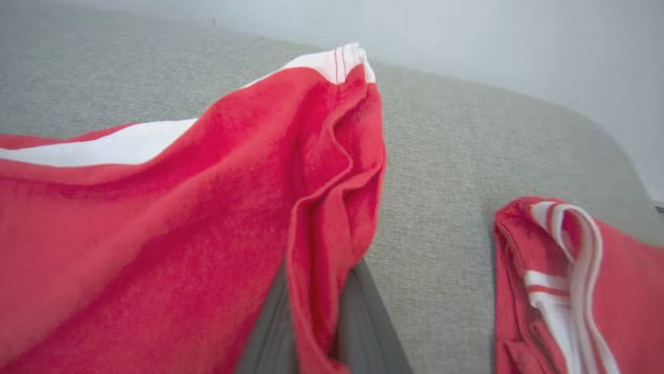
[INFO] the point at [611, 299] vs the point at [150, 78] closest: the point at [611, 299]
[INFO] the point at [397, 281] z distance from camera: 13.8 centimeters
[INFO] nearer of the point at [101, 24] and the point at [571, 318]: the point at [571, 318]
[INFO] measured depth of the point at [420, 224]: 15.5 centimeters
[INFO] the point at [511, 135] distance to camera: 21.3 centimeters
